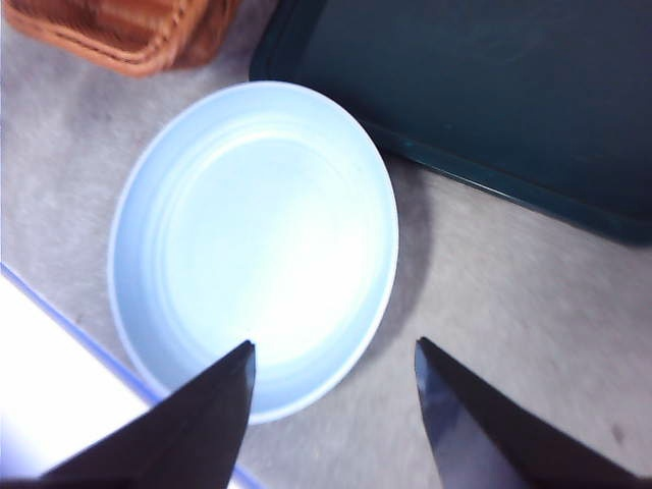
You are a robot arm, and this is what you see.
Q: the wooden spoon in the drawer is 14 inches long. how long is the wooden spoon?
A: 14 inches
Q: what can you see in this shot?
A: there's a light blue dish, a dark tray-like item, part of an orange-brown basket, a white object with a blue edge, and the gripper's dark fingers on a grey surface.
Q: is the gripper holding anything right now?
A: no, the jaws are open and nothing is held between them.
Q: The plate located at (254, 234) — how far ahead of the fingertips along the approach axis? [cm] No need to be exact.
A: Approx. 18 cm.
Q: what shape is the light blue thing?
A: it's round, with a raised rim.
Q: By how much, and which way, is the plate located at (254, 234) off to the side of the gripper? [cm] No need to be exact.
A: Left by 5 cm.
